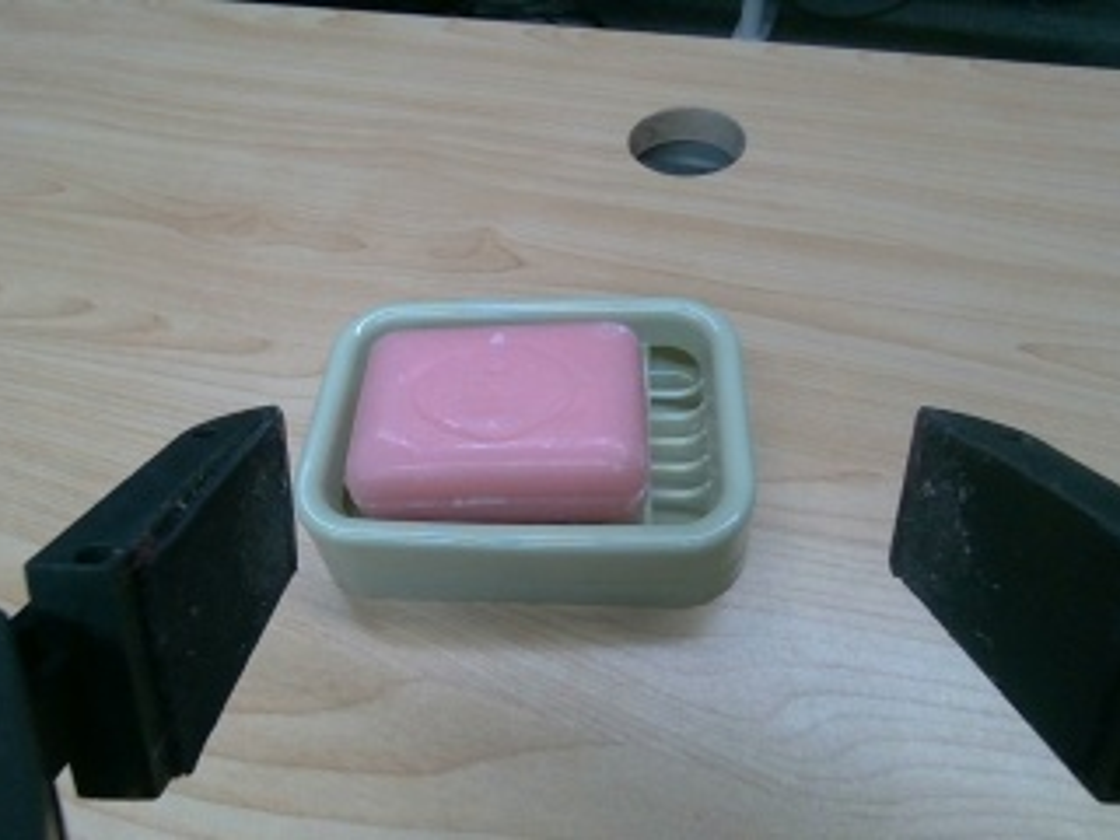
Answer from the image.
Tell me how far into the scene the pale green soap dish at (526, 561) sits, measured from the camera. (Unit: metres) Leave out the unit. 0.194
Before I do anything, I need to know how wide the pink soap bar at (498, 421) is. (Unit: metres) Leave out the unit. 0.076
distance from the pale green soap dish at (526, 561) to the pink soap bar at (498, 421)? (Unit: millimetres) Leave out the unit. 36
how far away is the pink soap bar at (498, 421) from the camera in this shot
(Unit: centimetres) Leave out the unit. 19.6
